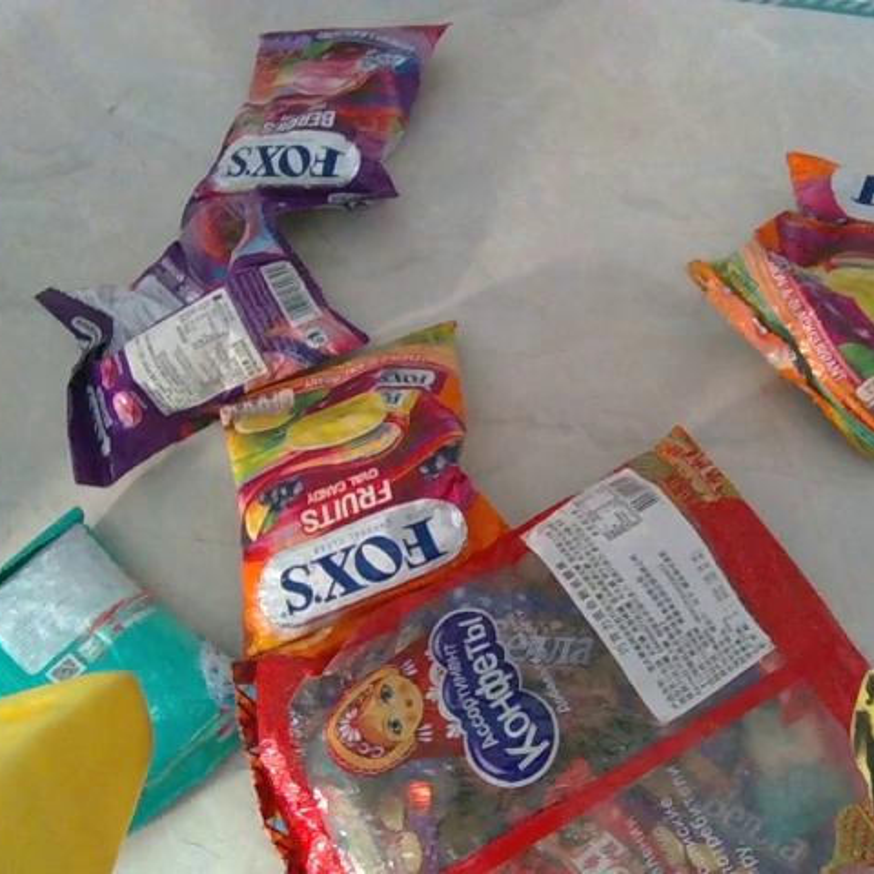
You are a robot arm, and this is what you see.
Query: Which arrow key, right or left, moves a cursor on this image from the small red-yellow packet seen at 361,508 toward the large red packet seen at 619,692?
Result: Right.
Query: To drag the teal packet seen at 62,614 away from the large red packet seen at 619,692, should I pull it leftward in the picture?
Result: Yes.
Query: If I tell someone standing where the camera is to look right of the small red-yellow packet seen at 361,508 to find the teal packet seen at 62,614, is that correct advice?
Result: No.
